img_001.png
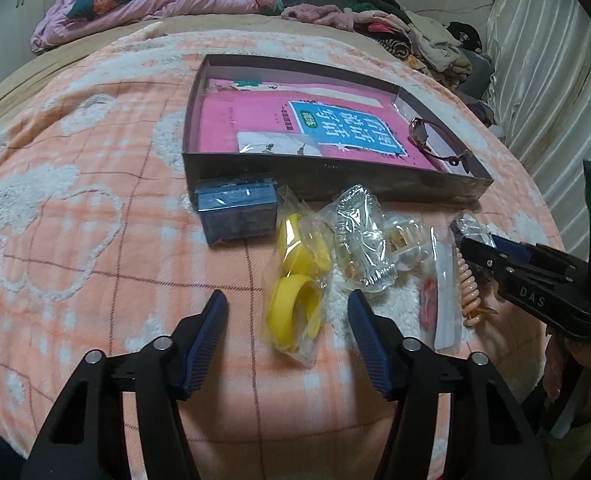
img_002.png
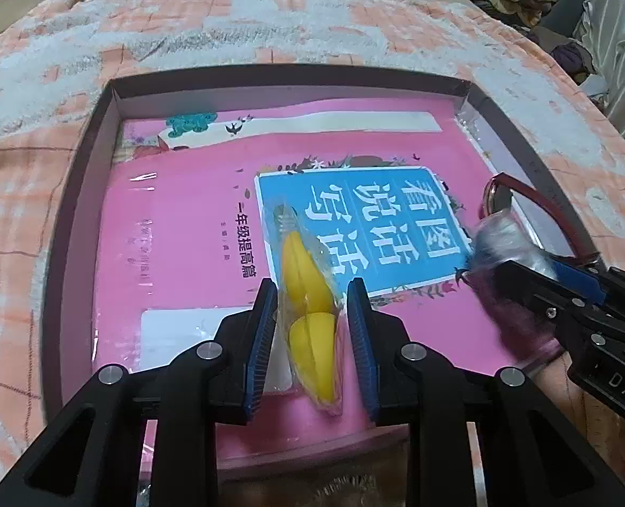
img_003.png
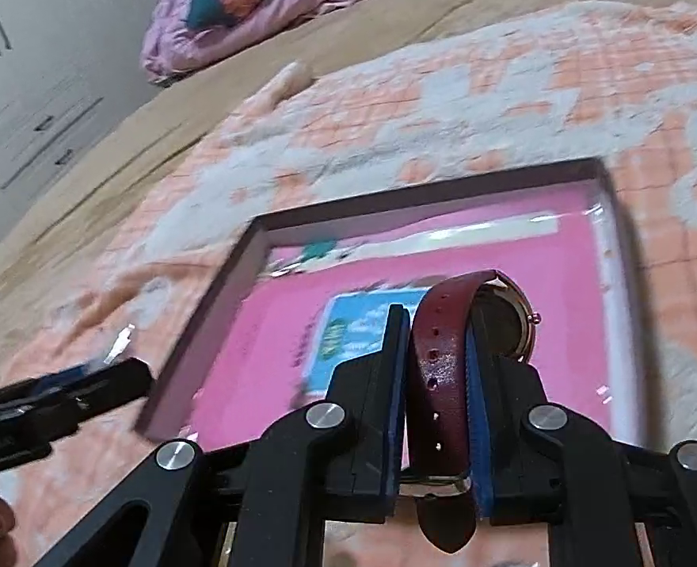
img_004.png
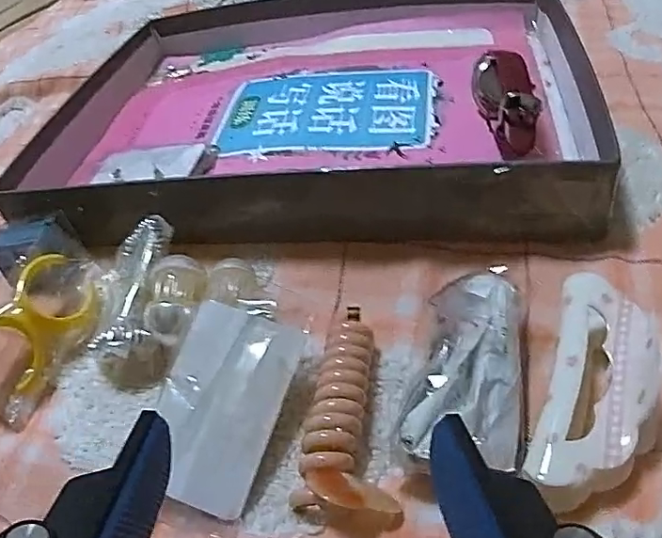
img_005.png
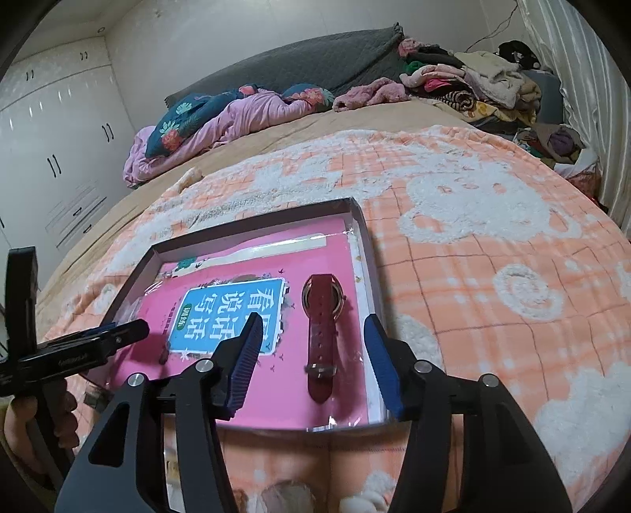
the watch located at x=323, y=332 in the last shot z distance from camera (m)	0.139
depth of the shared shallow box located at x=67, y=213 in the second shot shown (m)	0.124
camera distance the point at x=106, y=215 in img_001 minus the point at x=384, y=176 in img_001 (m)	-0.039
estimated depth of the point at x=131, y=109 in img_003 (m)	2.416
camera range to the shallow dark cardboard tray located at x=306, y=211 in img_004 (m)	0.239
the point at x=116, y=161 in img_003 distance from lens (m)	1.095
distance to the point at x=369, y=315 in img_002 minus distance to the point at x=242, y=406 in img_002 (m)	0.031
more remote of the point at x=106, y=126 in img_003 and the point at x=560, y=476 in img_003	point at x=106, y=126 in img_003
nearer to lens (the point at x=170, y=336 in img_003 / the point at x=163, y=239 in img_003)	point at x=170, y=336 in img_003
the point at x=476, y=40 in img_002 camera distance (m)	0.416
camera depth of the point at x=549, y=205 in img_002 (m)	0.180
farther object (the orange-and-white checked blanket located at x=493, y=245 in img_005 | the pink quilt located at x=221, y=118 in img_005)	pink quilt
